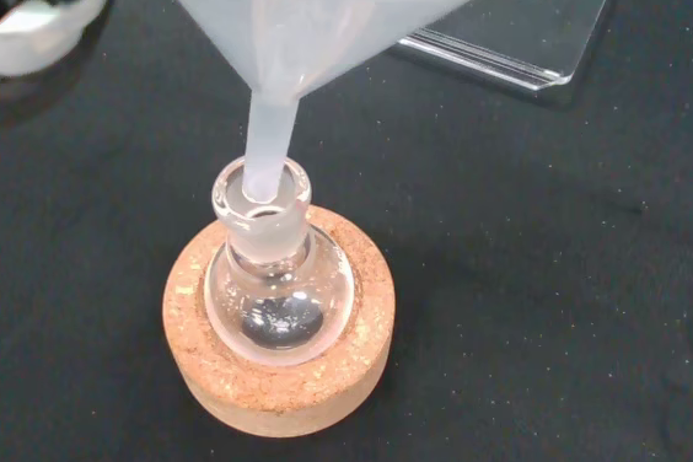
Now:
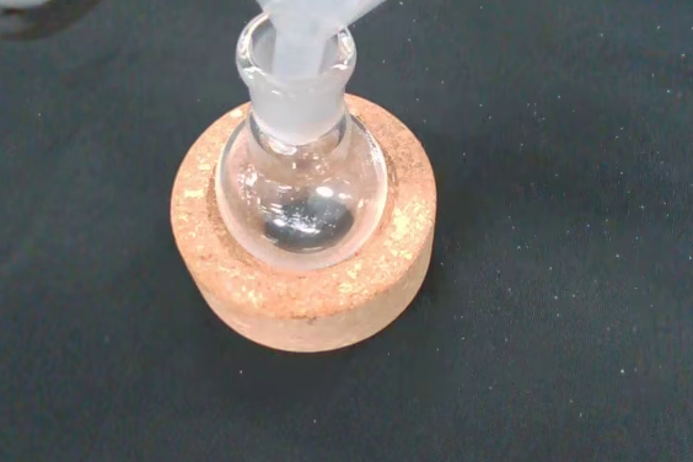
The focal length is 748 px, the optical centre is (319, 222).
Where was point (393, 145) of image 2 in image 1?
[361, 260]
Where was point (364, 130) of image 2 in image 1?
[334, 246]
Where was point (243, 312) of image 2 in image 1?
[220, 401]
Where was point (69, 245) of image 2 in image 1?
[66, 322]
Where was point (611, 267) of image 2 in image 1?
[542, 378]
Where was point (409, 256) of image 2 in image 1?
[367, 361]
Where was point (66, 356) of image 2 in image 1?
[56, 427]
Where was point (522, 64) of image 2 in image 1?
[480, 187]
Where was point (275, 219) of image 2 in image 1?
[255, 318]
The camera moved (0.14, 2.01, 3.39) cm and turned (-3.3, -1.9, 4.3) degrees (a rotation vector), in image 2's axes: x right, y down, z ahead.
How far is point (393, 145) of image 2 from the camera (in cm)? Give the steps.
In image 1: (361, 260)
Lens distortion: small
With the camera's turn undone = (361, 260) rotated by (3.3, 1.9, -4.3) degrees = (387, 213)
Shift in y = 213 - 145 = 68 px
Pixels from centre = 213 - 222 = -9 px
Depth = (focal length * move down - pixels from centre * move ahead) / shift = (748 * 2.01 - (-9) * 3.39) / 68 = (1503.48 - (-30.51)) / 68 = 1533.99 / 68 = 22.6 cm
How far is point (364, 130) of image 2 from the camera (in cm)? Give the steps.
In image 1: (334, 246)
Lens distortion: small
With the camera's turn undone = (334, 246) rotated by (3.3, 1.9, -4.3) degrees = (359, 201)
Shift in y = 201 - 130 = 71 px
Pixels from centre = 201 - 222 = -21 px
Depth = (focal length * move down - pixels from centre * move ahead) / shift = (748 * 2.01 - (-21) * 3.39) / 71 = (1503.48 - (-71.19)) / 71 = 1574.67 / 71 = 22.2 cm
